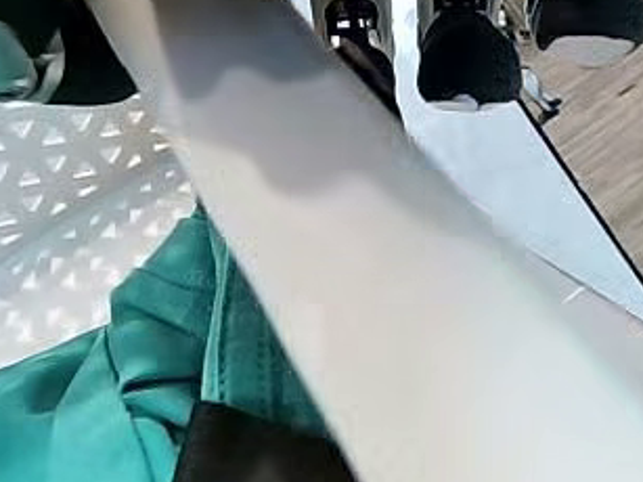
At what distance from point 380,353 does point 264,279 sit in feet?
0.076

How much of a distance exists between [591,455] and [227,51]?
7.2cm

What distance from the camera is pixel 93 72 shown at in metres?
0.156

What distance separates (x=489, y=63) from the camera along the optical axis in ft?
0.433

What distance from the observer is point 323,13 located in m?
0.136

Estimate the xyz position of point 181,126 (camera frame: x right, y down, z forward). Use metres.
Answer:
(-0.022, -0.018, 0.107)

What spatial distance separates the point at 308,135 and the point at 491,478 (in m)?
0.050

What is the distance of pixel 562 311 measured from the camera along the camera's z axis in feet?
0.253

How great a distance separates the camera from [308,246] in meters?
0.099

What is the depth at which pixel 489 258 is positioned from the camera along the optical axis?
0.079m

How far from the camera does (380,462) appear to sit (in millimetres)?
87

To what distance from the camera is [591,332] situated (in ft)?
0.255

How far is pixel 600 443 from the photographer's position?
7.5cm

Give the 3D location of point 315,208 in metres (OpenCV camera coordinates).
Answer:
(-0.001, -0.005, 0.097)

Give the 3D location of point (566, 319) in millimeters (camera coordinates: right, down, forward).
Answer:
(29, 9, 77)
